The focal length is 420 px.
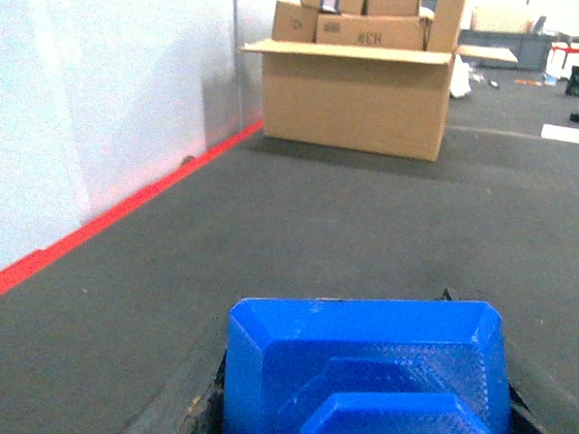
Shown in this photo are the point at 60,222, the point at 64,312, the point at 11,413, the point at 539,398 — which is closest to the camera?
the point at 539,398

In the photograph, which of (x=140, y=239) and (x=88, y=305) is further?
(x=140, y=239)

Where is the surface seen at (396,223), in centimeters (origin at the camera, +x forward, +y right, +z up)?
(72.9, 18.7, -1.2)

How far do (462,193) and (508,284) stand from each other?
0.313m

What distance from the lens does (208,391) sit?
6.8cm

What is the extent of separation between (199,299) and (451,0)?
0.808 meters

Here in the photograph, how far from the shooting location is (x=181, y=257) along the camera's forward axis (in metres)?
0.628

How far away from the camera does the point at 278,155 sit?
1035 mm

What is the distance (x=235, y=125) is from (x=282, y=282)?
0.721 meters

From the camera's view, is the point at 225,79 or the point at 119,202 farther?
the point at 225,79

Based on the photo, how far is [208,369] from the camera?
0.072 m

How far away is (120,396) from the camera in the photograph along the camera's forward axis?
0.412 m

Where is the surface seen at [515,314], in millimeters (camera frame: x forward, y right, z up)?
(519, 286, -124)

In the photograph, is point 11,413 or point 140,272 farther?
point 140,272

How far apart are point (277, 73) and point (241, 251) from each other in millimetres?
590

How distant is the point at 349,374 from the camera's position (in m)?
0.065

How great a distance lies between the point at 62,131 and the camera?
66.6cm

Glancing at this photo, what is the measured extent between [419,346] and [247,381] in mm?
27

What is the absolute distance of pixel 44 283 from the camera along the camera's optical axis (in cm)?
57.3

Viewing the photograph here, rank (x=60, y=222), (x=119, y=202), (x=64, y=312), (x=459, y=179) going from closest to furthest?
(x=64, y=312)
(x=60, y=222)
(x=119, y=202)
(x=459, y=179)

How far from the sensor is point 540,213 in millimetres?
777

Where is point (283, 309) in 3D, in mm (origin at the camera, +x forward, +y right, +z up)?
(72, -1, -16)

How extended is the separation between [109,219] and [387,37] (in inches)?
28.35
